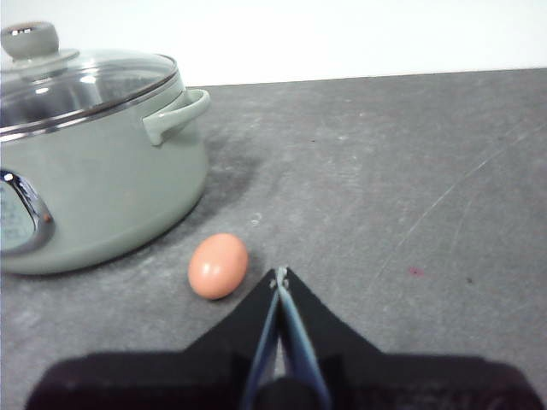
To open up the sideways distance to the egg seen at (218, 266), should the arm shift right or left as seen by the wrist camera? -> Right.
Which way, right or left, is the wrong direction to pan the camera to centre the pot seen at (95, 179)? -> Right.
